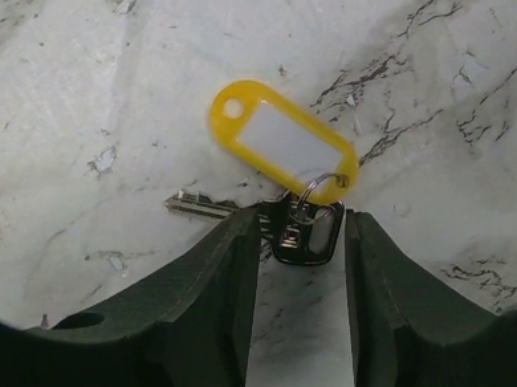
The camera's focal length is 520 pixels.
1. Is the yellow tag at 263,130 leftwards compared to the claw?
yes
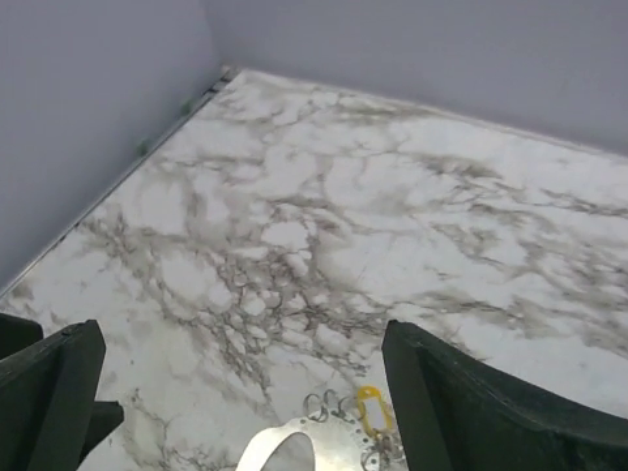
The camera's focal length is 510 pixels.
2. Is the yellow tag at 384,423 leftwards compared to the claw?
no
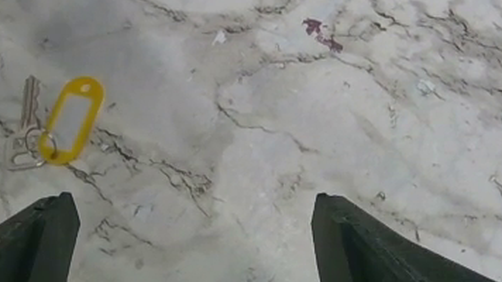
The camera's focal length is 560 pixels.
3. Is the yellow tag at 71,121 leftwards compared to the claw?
yes
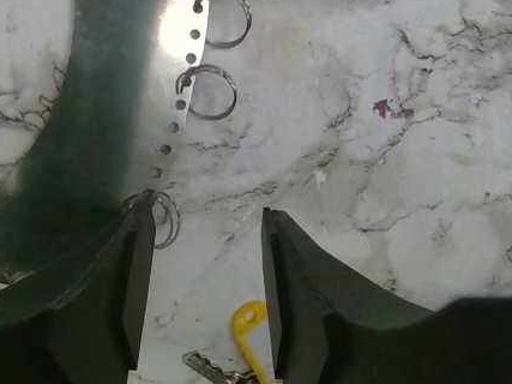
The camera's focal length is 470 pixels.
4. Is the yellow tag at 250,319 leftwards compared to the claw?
no
